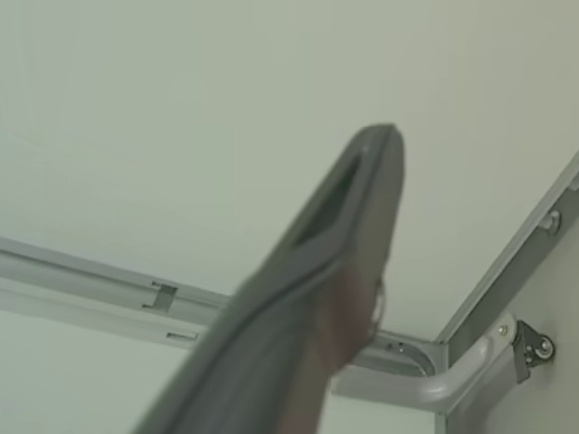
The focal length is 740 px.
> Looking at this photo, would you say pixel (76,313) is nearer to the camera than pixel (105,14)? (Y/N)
N.
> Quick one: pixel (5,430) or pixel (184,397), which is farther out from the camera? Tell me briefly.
It's pixel (5,430).
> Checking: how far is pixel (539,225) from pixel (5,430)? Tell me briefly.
Roughly 69.2 cm.
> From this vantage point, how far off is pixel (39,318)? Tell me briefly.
103.3 cm.
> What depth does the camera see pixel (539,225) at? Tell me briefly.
106.7 cm.
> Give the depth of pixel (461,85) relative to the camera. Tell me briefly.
86.1 cm or so.
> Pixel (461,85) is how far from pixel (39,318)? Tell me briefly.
Around 58.0 cm, point to point.
